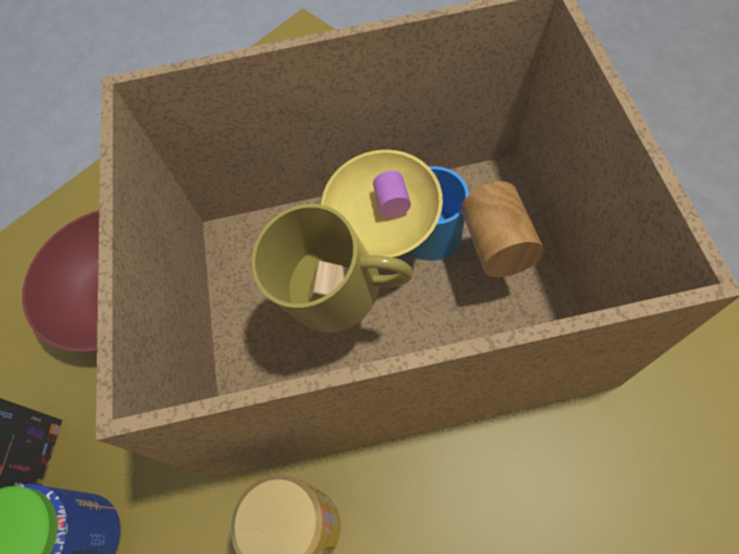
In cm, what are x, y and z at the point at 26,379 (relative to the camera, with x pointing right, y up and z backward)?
(-36.2, -10.9, -57.8)

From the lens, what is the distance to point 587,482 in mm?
497

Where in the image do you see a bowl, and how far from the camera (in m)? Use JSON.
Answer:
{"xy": [364, 206], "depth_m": 0.546}

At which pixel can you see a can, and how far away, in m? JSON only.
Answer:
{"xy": [284, 519], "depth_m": 0.388}

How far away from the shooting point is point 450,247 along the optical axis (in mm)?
587

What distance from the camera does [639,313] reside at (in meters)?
0.334

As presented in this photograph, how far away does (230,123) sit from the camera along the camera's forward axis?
51.7 cm

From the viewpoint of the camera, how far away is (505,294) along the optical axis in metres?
0.579

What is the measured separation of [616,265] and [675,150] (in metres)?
1.471

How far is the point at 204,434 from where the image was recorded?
364 millimetres

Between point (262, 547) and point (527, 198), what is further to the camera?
point (527, 198)

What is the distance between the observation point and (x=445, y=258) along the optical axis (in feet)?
1.977

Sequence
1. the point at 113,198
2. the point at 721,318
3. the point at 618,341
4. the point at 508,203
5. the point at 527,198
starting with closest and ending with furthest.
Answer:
the point at 618,341, the point at 113,198, the point at 508,203, the point at 721,318, the point at 527,198

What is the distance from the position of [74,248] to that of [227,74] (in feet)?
0.960

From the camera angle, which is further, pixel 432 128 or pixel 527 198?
pixel 527 198

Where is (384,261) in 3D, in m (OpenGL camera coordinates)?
(0.012, 0.012, -0.416)

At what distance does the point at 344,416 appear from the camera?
1.323 ft

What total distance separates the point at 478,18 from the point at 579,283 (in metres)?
0.270

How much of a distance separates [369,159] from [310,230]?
0.112 m

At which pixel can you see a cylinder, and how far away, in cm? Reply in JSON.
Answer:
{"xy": [392, 194], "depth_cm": 50.8}
